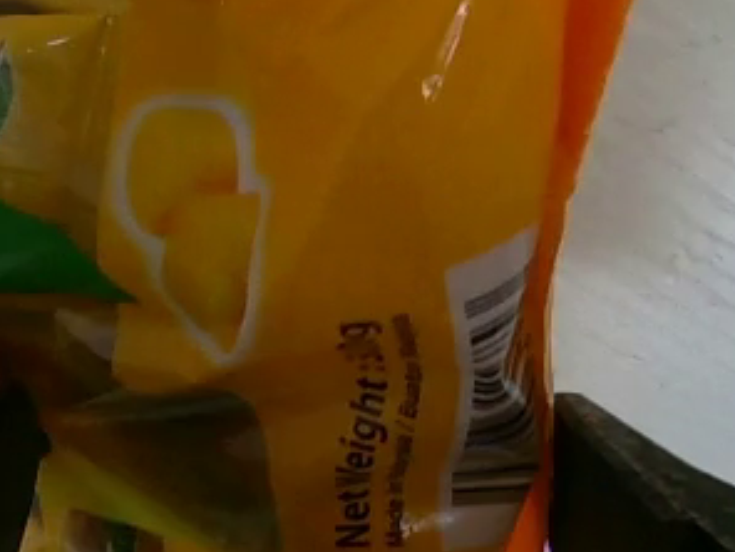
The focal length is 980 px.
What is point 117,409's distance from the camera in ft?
0.414

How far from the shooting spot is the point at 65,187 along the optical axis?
4.45 inches

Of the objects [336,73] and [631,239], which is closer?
[336,73]

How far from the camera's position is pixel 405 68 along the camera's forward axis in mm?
101

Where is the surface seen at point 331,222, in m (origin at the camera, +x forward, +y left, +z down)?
(0.106, 0.004, -0.006)

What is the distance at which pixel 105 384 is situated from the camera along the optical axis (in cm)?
12.3

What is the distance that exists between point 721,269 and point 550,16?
8.4cm

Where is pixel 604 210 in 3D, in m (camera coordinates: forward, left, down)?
(0.170, -0.040, -0.011)

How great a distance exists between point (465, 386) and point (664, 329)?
0.076 m

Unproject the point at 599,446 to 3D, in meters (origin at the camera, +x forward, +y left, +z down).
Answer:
(0.118, -0.028, 0.021)

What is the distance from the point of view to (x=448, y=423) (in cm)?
11.8

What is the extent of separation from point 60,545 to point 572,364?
0.097 metres

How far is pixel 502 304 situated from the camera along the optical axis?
4.42 inches

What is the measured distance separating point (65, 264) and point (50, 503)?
46 mm

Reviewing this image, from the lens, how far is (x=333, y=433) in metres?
0.119

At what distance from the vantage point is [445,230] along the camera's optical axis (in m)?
0.106

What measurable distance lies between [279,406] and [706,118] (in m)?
0.087

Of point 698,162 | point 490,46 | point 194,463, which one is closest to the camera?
point 490,46

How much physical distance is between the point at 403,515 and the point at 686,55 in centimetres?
8.5

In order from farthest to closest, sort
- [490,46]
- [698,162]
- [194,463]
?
[698,162] → [194,463] → [490,46]

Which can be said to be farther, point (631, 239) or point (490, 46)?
point (631, 239)

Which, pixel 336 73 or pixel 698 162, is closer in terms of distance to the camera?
pixel 336 73

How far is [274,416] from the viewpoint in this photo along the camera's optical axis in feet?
0.393
